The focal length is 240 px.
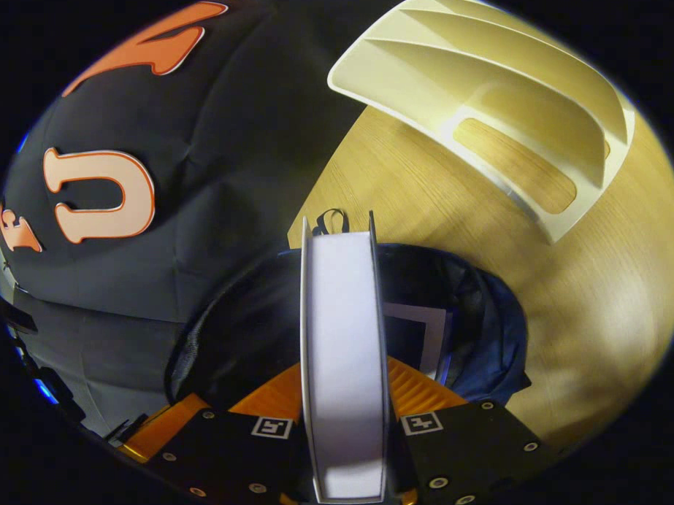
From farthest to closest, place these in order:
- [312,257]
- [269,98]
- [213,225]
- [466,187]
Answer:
1. [213,225]
2. [269,98]
3. [466,187]
4. [312,257]

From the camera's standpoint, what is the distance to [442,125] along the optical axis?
9.77 inches

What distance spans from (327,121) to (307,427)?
21.01 inches

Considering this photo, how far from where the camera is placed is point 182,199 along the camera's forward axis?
419 mm

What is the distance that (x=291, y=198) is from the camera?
594mm

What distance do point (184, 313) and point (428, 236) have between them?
758 millimetres

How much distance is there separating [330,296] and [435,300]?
16.5 cm

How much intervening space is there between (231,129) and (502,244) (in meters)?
0.463

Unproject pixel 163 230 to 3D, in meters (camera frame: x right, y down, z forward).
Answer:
(-0.419, -0.064, 0.451)

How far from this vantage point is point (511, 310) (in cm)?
17.4

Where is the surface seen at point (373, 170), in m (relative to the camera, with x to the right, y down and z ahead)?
(0.068, -0.175, 0.409)

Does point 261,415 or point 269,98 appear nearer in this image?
point 261,415

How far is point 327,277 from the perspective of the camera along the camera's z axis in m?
0.121

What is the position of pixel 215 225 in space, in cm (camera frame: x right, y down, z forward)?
(-30.8, -8.0, 53.0)

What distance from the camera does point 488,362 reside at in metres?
0.166

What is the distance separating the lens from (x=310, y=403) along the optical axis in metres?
0.090

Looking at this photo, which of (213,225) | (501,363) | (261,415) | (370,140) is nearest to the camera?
(261,415)

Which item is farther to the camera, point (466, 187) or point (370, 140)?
point (370, 140)

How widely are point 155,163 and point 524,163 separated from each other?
56.1cm

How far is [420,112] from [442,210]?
0.497 ft

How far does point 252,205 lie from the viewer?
545 mm

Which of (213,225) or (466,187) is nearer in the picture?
(466,187)

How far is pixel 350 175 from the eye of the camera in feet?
1.522
